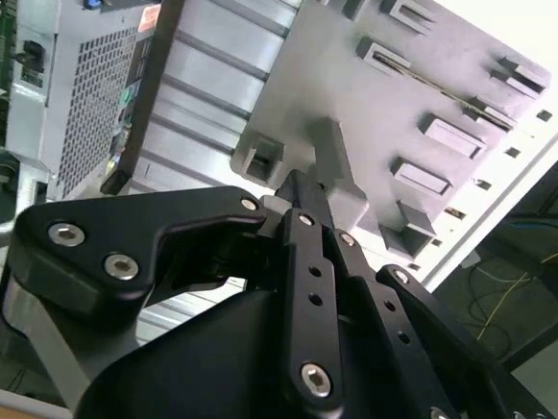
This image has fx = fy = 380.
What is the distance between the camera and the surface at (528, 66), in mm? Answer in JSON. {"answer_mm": 305}
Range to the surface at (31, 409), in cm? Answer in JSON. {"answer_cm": 91.0}
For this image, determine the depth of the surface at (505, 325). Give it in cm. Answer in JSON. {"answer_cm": 162.8}
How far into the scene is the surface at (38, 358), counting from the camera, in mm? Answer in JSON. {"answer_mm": 80}
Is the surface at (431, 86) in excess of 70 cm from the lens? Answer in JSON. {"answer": false}
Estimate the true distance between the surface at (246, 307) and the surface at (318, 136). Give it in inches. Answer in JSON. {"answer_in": 11.2}
